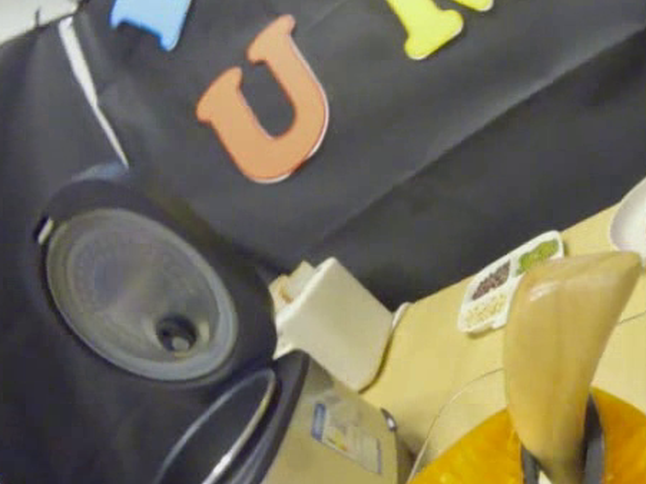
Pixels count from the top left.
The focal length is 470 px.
Which of the wooden spoon at x=562, y=338 and point x=333, y=327 is at the front, depth-wise?
A: the wooden spoon at x=562, y=338
B: point x=333, y=327
A: the wooden spoon at x=562, y=338
Can you tell how far point x=274, y=471 is from the camera?
A: 45.5cm
B: 25.3cm
B: 25.3cm
Which is closer to where the photo was taken from, point x=252, y=30 or point x=365, y=427?
A: point x=252, y=30
B: point x=365, y=427
B: point x=365, y=427
Between point x=565, y=444 and point x=616, y=218, which is nearer the lens?
A: point x=565, y=444
B: point x=616, y=218
A: point x=565, y=444
